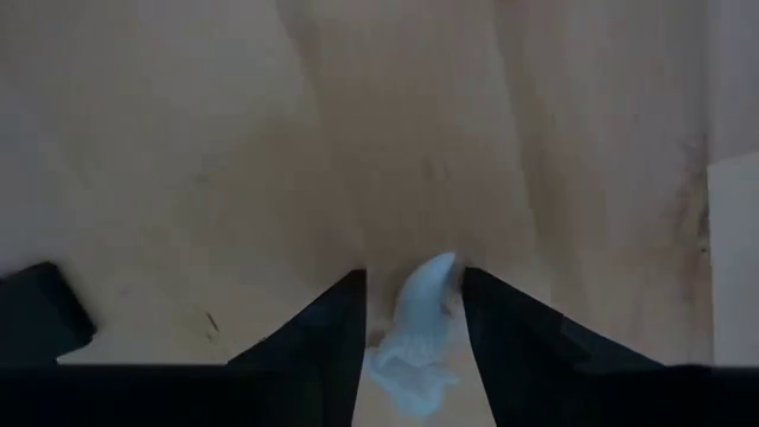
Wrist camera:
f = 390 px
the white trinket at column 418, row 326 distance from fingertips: 12 mm
